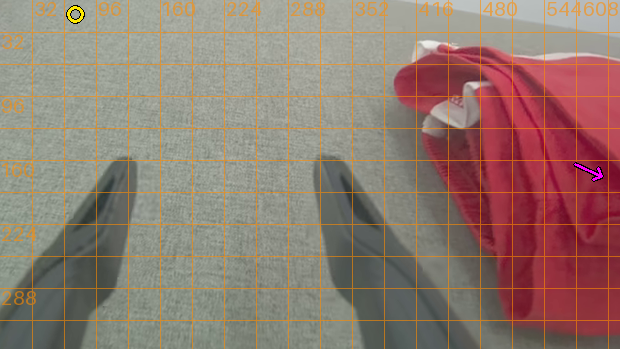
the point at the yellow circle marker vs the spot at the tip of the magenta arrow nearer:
The spot at the tip of the magenta arrow
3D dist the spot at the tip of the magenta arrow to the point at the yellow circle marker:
29.2 cm
